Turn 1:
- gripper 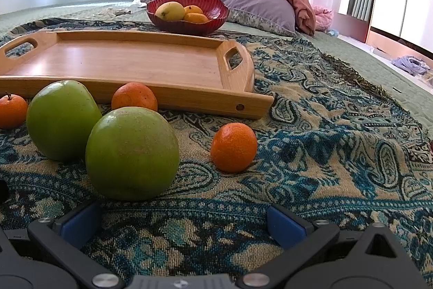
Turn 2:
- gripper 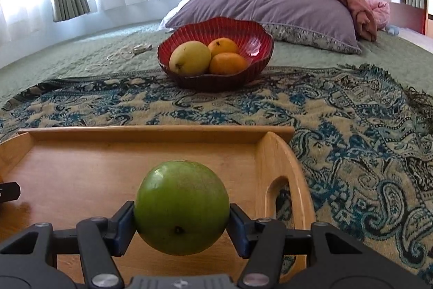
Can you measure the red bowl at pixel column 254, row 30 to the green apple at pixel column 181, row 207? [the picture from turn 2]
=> 45.9 cm.
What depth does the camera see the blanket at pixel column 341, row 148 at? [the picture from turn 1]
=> 19.2 cm.
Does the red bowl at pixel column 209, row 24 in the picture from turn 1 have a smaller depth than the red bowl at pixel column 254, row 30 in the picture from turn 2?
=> Nope.
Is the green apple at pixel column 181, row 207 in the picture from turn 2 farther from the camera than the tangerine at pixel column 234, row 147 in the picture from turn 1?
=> Nope.
